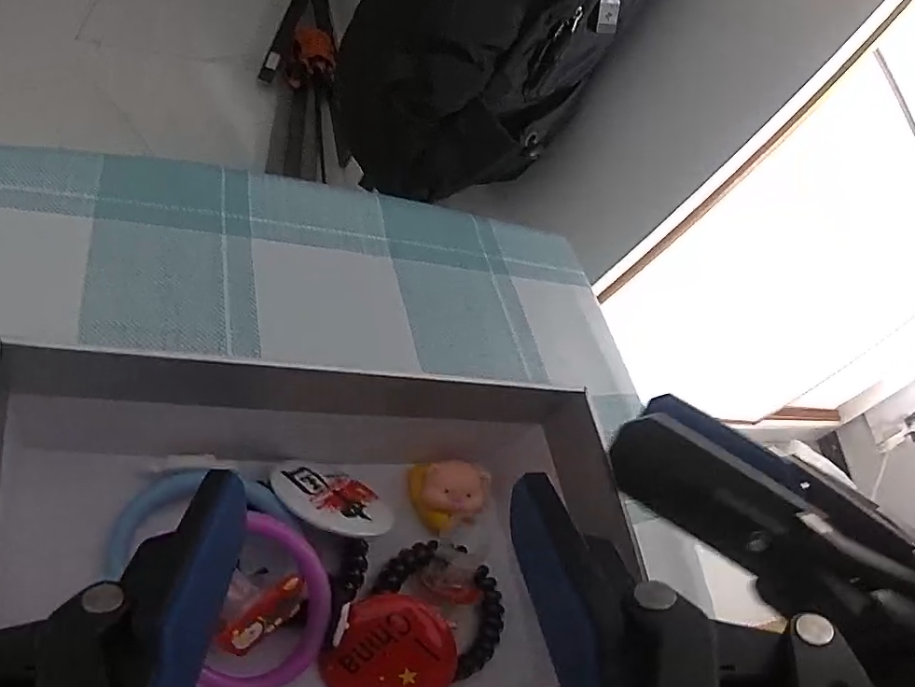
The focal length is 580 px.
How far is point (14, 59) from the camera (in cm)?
78.7
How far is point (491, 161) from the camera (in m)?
0.464
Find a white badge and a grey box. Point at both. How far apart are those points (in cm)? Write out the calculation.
White badge: at (333, 497), depth ~ 17.3 cm
Grey box: at (282, 375), depth ~ 14.5 cm
Difference in the image plane ~ 4.1 cm
Depth difference = 17.3 - 14.5 = 2.8 cm
Distance = sqrt(difference in the image plane**2 + depth difference**2) = sqrt(4.1**2 + 2.8**2) = 5.0 cm
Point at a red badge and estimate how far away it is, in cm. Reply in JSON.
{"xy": [389, 660], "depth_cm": 15.7}
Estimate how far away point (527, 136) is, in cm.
43.6
